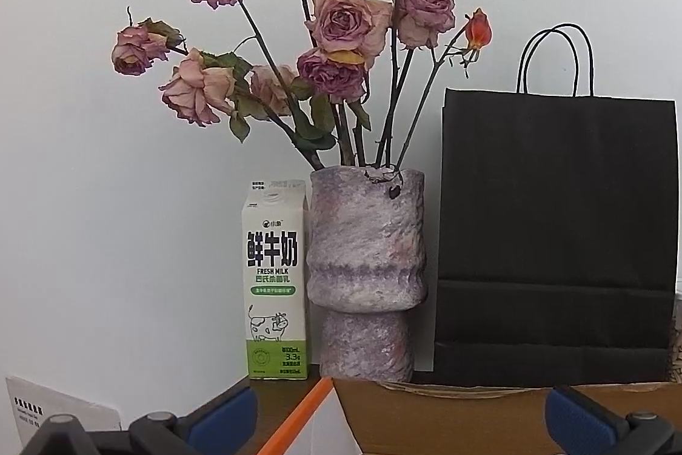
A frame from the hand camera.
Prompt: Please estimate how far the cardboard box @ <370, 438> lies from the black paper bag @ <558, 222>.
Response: 27.5 cm

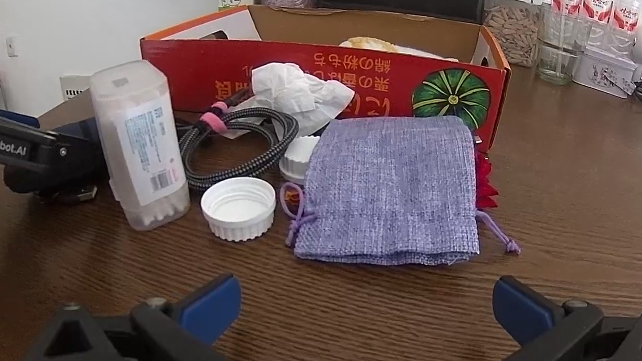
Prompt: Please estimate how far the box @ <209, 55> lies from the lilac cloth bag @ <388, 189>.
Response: 20.5 cm

